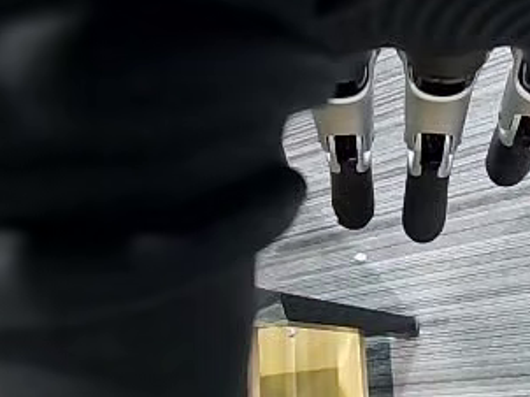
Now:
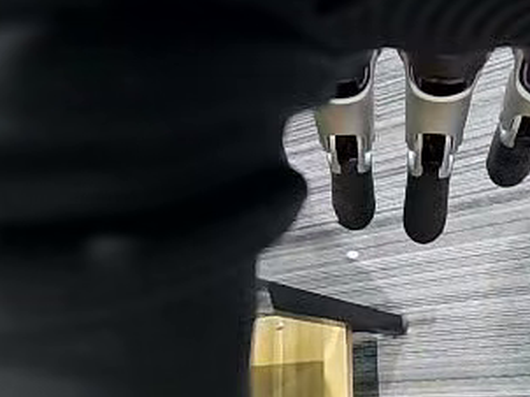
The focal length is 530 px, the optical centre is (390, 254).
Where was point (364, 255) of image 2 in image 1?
[372, 257]
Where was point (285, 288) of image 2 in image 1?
[295, 297]
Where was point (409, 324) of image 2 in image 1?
[421, 325]
